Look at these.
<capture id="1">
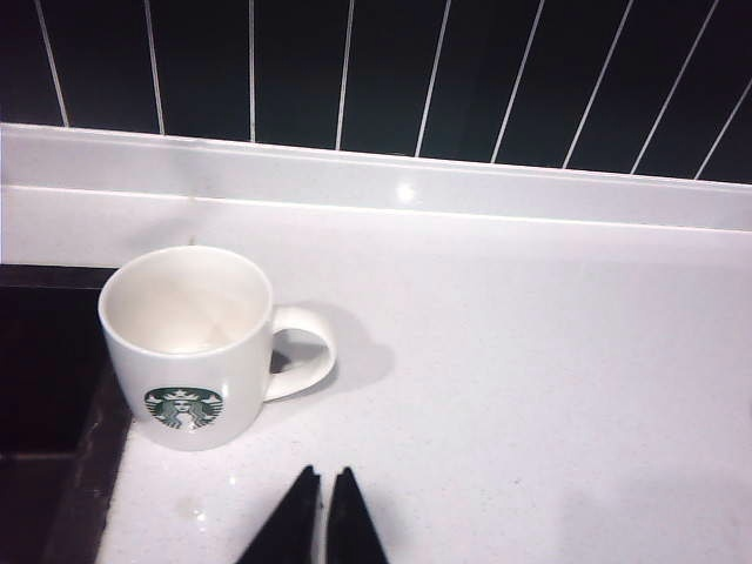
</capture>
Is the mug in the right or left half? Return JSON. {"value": "left"}
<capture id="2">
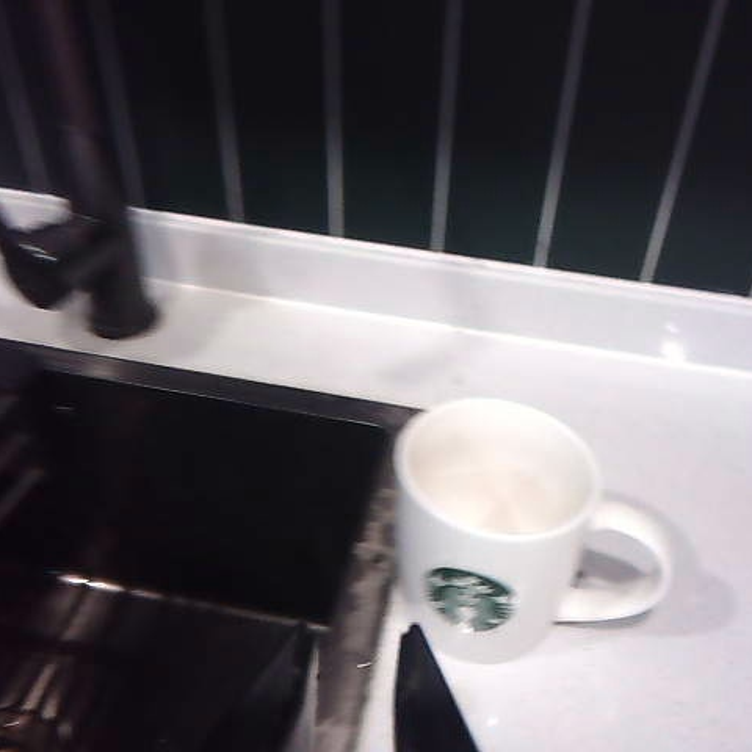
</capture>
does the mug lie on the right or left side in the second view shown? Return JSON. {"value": "right"}
